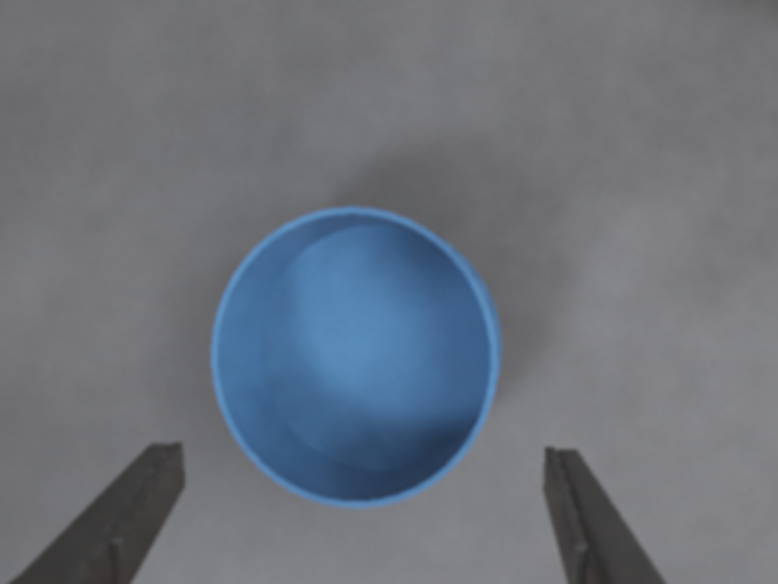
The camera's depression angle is 76°.
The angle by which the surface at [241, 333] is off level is 86°.
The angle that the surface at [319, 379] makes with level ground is 0°.
